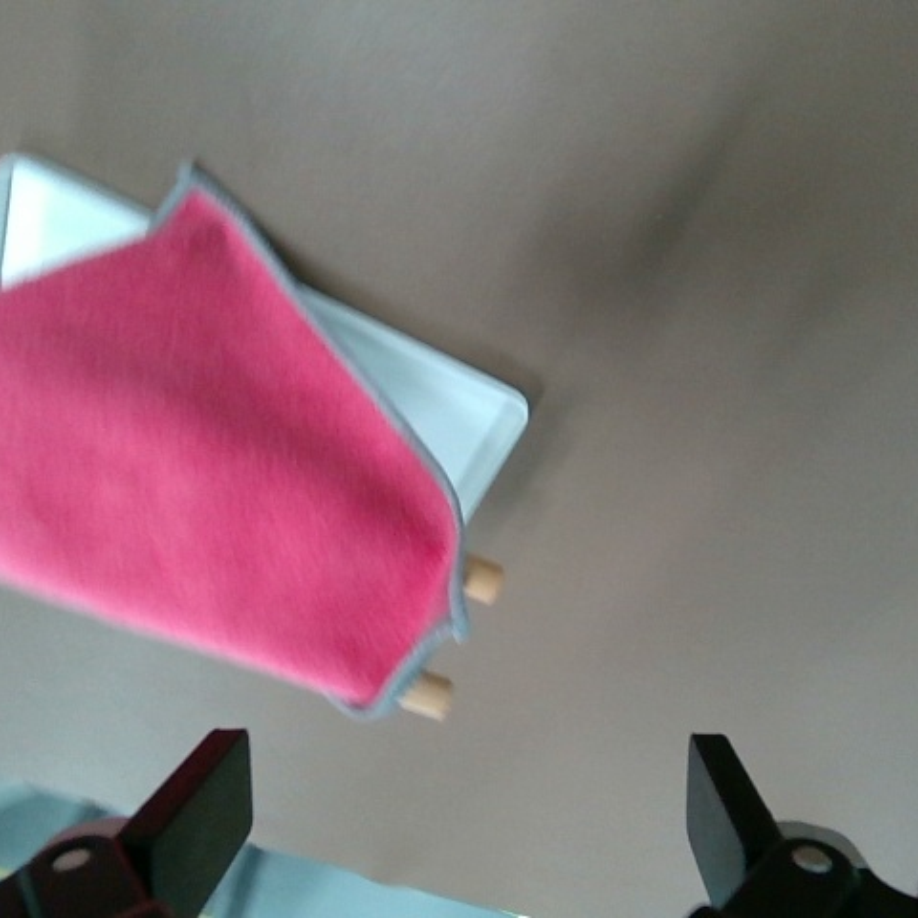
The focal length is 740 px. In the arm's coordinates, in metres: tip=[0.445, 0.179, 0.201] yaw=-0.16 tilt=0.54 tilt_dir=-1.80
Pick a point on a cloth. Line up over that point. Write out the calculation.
Cloth: at (140, 444)
Where the gripper would land: (512, 330)
Gap right in the picture ≈ -0.118 m
Gap up in the picture ≈ 0.011 m, ignoring height (the point only appears below the landing spot because of the viewpoint)
Picture right, in the arm's axes = (cos(yaw), sin(yaw)) = (cos(-0.16), sin(-0.16)) = (0.987, -0.159)
Picture up, in the arm's axes = (-sin(yaw), cos(yaw)) = (0.159, 0.987)
Move = gap right · picture right + gap up · picture up = -0.118 · (0.987, -0.159) + 0.011 · (0.159, 0.987) = (-0.115, 0.030) m
New position = tip + move = (0.445, 0.179) + (-0.115, 0.030) = (0.330, 0.209) m
Distance to move = √((-0.115)² + 0.030²) = 0.119 m
Lined up already (within 0.02 m)? 0.119 ≥ 0.02, so no
